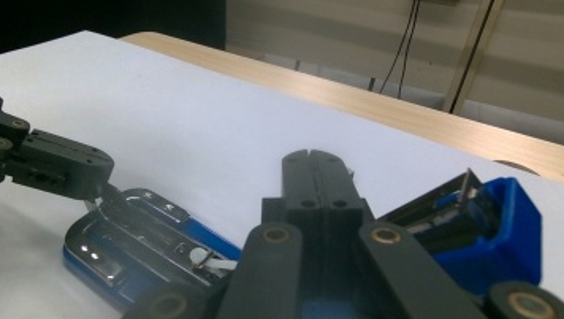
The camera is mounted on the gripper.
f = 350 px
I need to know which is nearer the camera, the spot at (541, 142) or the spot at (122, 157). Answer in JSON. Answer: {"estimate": "spot at (122, 157)"}
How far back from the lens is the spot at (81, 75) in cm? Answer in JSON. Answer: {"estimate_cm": 36.4}
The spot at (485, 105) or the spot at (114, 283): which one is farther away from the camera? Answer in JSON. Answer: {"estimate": "spot at (485, 105)"}
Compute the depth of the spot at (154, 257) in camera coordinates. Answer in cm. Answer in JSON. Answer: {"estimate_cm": 15.7}
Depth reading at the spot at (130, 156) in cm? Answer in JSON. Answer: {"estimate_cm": 25.7}
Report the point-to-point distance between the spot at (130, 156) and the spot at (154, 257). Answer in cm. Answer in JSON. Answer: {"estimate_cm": 12.3}
